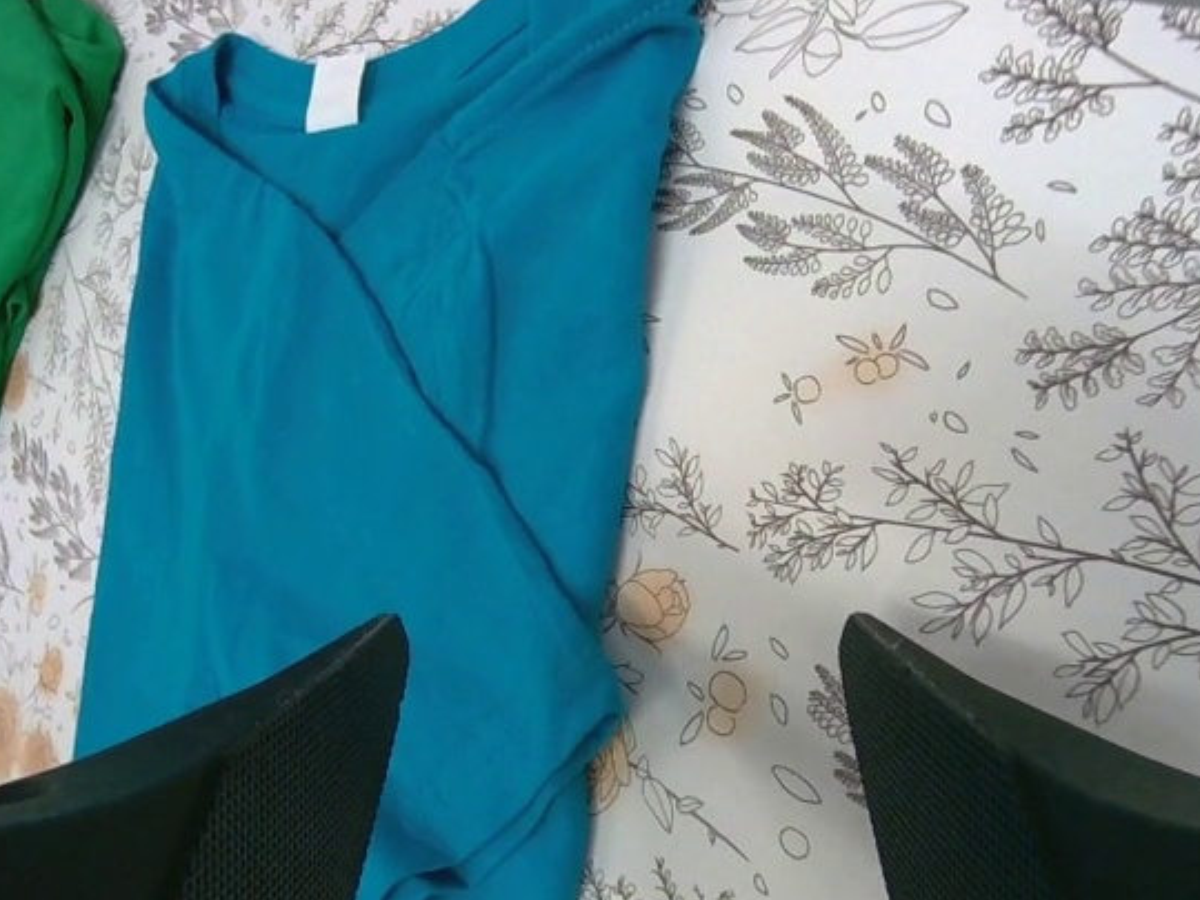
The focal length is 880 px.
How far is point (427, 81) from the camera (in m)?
0.245
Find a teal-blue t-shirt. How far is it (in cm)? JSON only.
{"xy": [378, 401], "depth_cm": 23.9}
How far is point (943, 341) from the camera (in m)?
0.163
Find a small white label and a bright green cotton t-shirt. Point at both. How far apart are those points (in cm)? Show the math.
Small white label: pixel (334, 94), depth: about 26.7 cm
Bright green cotton t-shirt: pixel (18, 72), depth: about 36.7 cm
Difference in the image plane: about 17.9 cm
Depth difference = 36.7 - 26.7 = 10.0 cm
Distance = sqrt(difference in the image plane^2 + depth difference^2) = sqrt(17.9^2 + 10.0^2) = 20.5 cm
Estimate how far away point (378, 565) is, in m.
0.234
